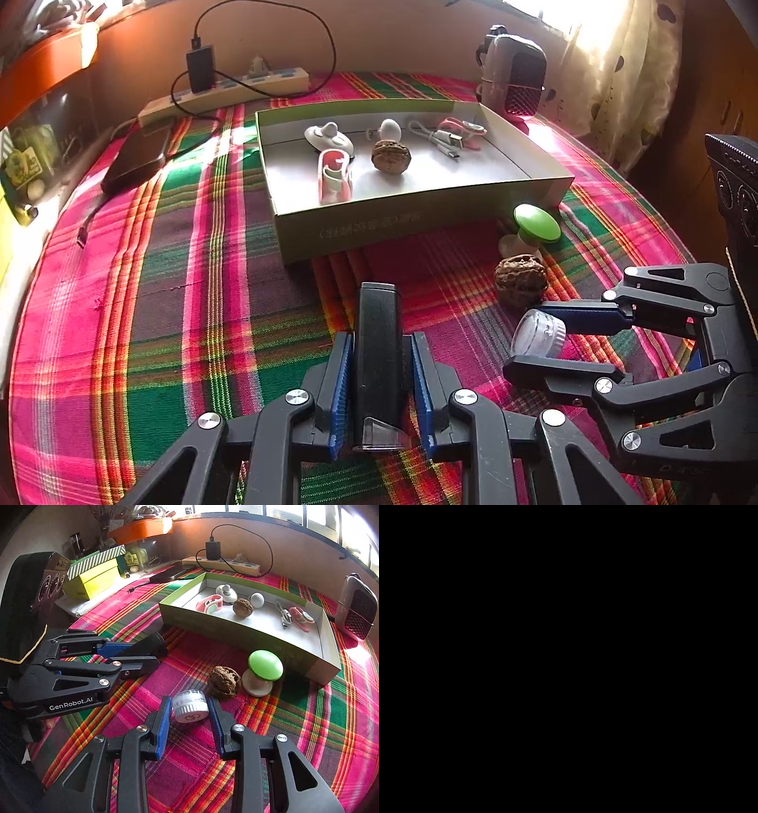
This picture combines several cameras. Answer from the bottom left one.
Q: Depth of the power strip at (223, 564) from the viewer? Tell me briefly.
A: Close to 35.6 centimetres.
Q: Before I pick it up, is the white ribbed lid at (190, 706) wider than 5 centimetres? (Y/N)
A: N
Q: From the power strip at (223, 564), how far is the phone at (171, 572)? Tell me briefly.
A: Approximately 15.9 centimetres.
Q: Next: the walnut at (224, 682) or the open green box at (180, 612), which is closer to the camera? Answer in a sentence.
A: The walnut is nearer the lens.
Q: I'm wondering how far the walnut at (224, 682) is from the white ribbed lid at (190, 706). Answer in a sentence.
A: My estimate is 3.2 centimetres.
